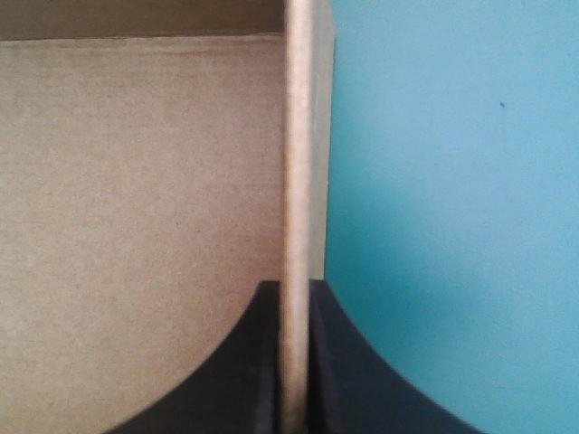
Q1. For this image, determine the depth of the point at <118, 273>. Report lengths in cm.
A1. 18.9 cm

Q2. camera to the point at <417, 277> distance pls
Report lengths in cm.
A2. 17.4 cm

Q3. For this image, determine the depth of the point at <84, 145>. Report lengths in cm.
A3. 18.7 cm

Q4. Is it the case that the point at <154, 41> is closer to the camera than the point at <327, 368>?
A4. nope

Q5. Would the point at <213, 250> be more than 10 cm from the camera in this shot?
A5. yep

Q6. How far is it from the point at <417, 277> over to the point at <84, 145>, in cm?
A6. 14.5 cm

